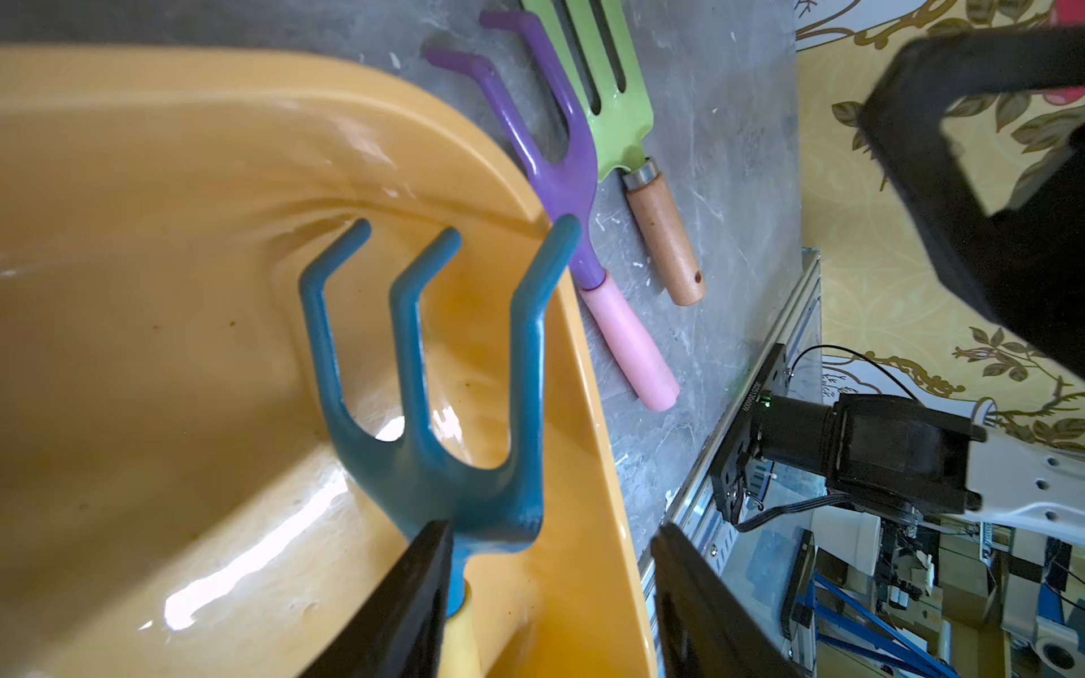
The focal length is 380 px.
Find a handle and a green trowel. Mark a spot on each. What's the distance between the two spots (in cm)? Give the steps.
Handle: at (638, 356), depth ≈ 21.4 cm
Green trowel: at (619, 111), depth ≈ 20.6 cm
Offset in the image plane ≈ 12.6 cm
Depth offset = 21.4 − 20.6 = 0.8 cm
Total distance = √(offset in the image plane² + depth offset²) = √(12.6² + 0.8²) = 12.6 cm
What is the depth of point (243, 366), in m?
0.103
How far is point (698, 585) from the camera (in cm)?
7.0
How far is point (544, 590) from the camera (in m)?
0.179
